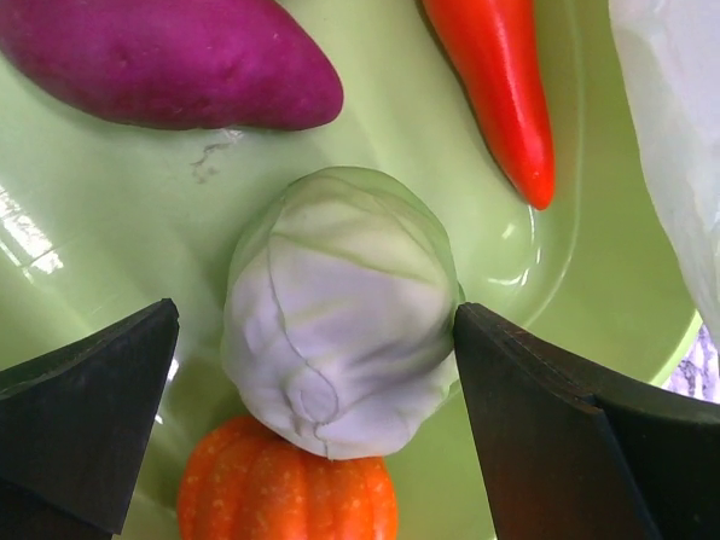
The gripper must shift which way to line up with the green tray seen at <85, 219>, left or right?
Left for the green tray seen at <85, 219>.
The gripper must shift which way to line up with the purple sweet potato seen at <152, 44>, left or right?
Left for the purple sweet potato seen at <152, 44>.
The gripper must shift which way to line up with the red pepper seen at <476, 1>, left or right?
Right for the red pepper seen at <476, 1>.
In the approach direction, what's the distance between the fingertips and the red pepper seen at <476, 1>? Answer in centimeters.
About 11.6 centimeters along the axis.
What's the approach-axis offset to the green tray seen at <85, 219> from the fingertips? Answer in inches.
1.8 inches ahead.
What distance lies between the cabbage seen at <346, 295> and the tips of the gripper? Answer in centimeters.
2.3 centimeters away.
